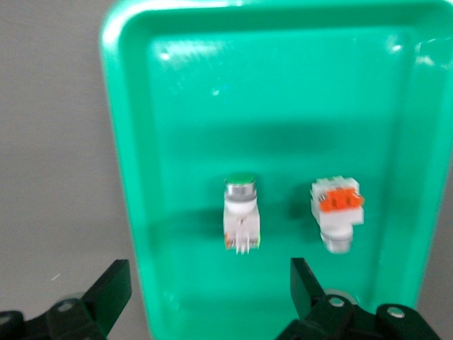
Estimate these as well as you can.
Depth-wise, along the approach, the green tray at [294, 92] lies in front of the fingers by 7 cm.
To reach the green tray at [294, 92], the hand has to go right.
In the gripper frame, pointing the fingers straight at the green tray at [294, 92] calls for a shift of 7 cm to the right and 12 cm up.
